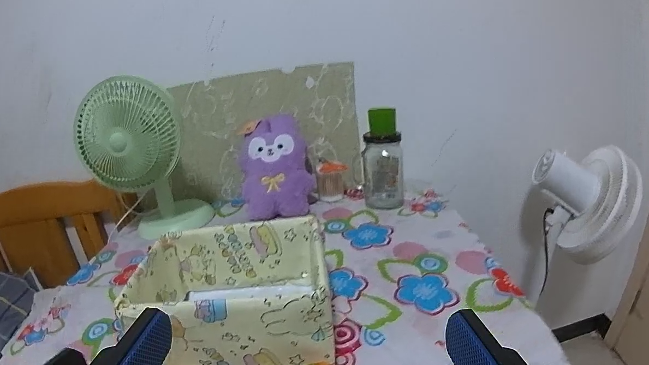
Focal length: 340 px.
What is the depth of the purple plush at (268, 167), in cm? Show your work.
Real size ~ 12.0 cm
Edge pixels: (243, 171), (304, 163)
Size in pixels = sqrt((304 - 243)**2 + (171 - 163)**2) = 62 px
Depth = focal length * real size / size in pixels = 340 * 12.0 / 62 = 65.8 cm
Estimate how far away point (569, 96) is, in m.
0.64
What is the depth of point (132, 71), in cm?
65.7
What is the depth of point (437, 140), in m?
0.71
